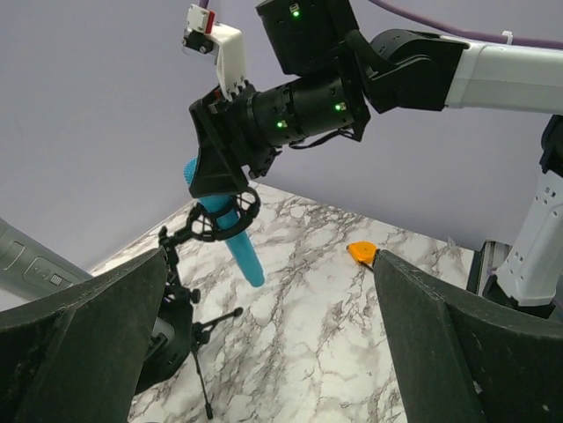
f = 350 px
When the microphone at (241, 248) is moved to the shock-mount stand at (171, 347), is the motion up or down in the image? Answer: down
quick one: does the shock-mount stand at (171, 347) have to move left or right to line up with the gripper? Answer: right
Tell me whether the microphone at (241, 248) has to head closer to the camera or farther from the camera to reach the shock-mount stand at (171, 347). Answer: closer
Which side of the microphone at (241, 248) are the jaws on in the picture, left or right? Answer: right
